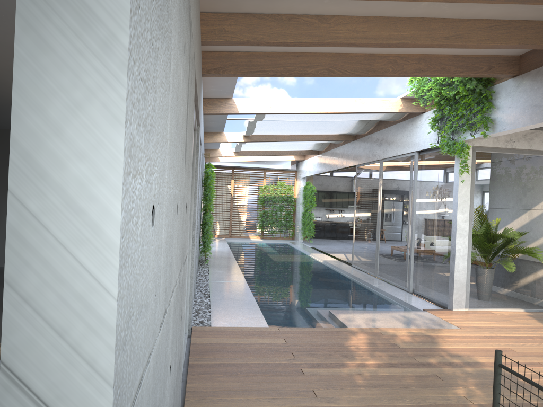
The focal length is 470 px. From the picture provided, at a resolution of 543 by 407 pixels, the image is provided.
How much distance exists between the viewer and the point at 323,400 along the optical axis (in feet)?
12.6

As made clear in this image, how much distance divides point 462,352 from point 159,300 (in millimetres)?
4990

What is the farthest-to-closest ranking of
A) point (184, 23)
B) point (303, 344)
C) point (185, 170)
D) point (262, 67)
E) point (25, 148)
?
point (262, 67)
point (303, 344)
point (185, 170)
point (184, 23)
point (25, 148)

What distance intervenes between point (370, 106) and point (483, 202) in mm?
2601

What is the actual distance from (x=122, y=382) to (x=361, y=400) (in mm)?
3597

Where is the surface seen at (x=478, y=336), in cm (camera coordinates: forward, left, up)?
(601, -265, -171)

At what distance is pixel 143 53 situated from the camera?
2.44 ft

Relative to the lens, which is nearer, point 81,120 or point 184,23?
point 81,120

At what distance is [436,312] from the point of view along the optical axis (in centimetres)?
730

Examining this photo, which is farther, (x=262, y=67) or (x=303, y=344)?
(x=262, y=67)

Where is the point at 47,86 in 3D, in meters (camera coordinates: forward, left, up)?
(0.59, 0.28, 0.15)

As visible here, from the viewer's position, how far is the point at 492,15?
4734 millimetres

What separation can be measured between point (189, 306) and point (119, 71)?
16.9 ft

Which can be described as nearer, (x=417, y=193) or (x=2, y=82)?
(x=2, y=82)

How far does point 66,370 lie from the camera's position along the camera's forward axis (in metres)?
0.60

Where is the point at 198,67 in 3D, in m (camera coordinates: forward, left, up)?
(3.72, 0.58, 1.08)

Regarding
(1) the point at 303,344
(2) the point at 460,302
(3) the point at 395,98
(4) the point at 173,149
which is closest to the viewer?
(4) the point at 173,149

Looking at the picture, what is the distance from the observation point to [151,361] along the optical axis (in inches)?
42.8

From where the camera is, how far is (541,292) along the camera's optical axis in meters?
7.78

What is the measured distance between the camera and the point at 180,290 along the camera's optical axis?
239 cm

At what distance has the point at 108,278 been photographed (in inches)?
23.7

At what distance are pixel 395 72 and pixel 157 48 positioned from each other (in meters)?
5.49

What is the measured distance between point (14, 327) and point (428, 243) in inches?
341
